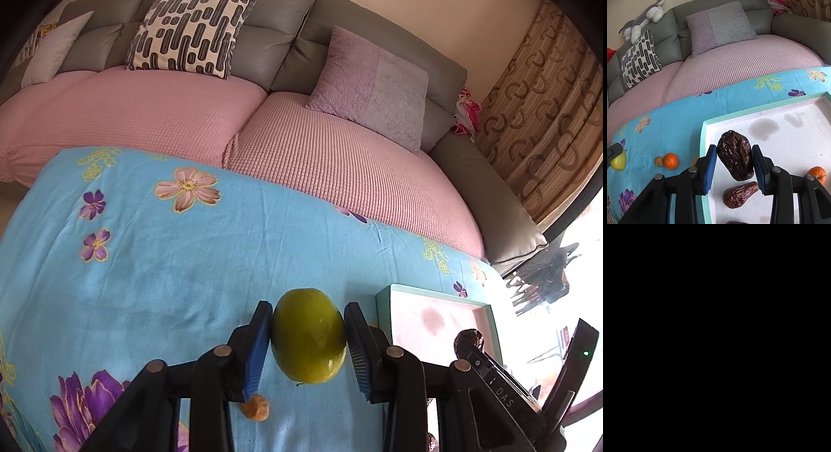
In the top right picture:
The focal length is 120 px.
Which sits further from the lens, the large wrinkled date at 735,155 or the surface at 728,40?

I think the surface at 728,40.

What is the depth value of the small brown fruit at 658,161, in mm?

Somewhere near 220 mm.

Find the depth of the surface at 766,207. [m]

0.118 m, roughly.

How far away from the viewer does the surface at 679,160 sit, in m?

The surface at 679,160 sits about 0.226 m away.

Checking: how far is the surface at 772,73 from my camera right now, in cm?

It's roughly 33.8 cm from the lens.

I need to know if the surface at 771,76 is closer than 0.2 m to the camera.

no

